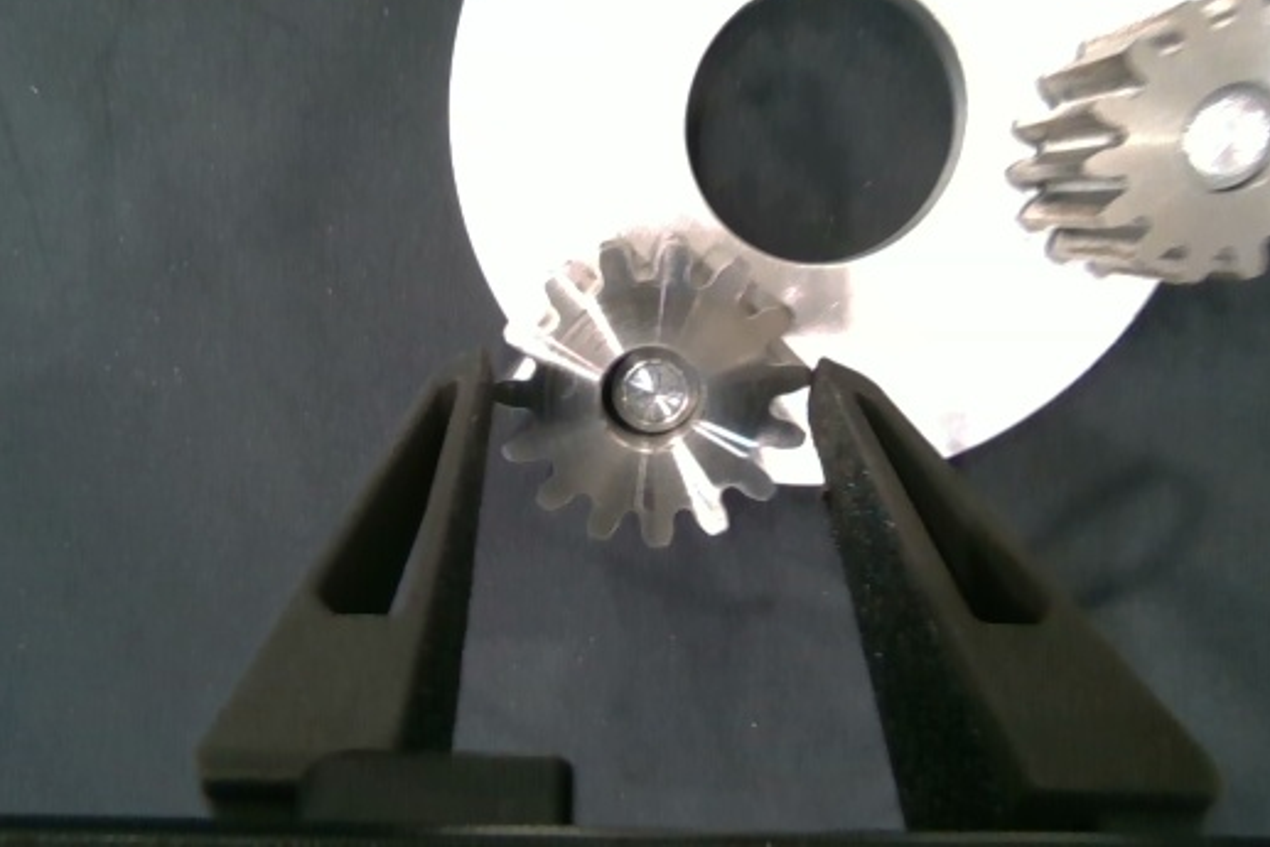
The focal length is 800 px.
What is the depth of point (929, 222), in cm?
15.1
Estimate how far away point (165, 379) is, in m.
0.167
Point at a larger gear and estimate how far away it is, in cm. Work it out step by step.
Position in the image: (654, 411)
Edge pixels: (655, 241), (655, 543)
Span in pixels = 543 - 241 = 302 px
Actual span ≈ 4.7 cm
Depth = focal length · actual span / span in pixels = 800 · 4.7 / 302 = 12.5 cm
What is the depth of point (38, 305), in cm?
16.4
